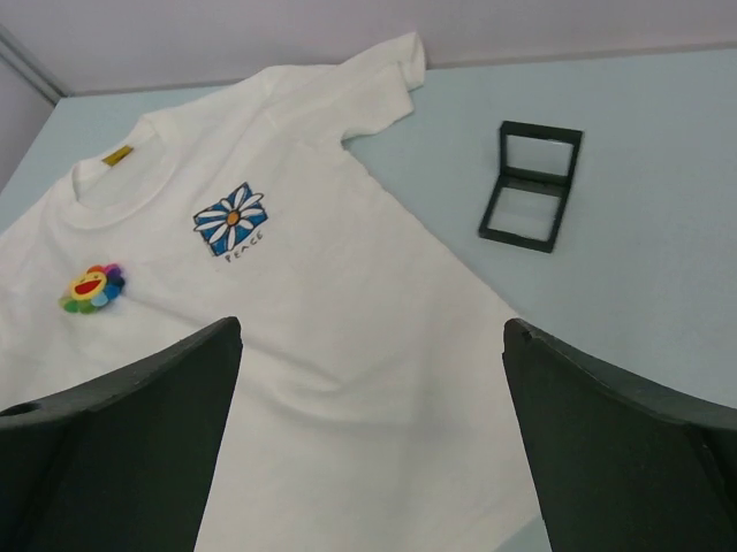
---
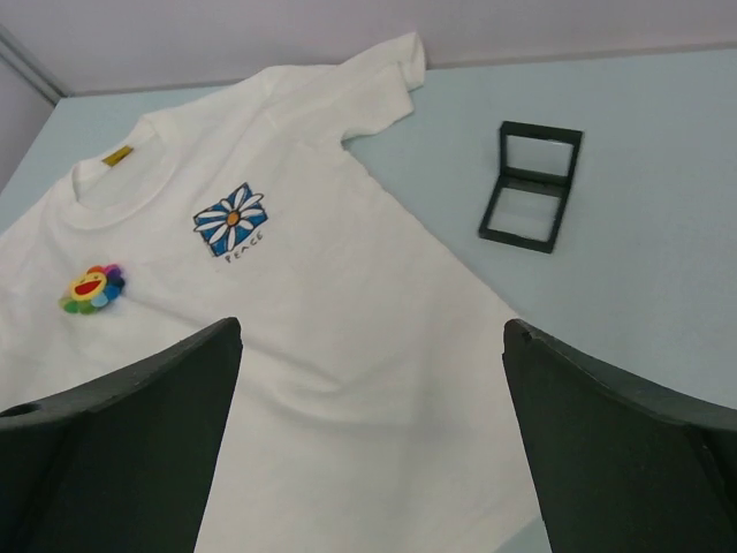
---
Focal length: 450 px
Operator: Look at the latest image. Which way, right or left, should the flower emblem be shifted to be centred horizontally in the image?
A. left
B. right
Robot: B
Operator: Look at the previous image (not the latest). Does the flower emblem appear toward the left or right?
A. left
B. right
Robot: A
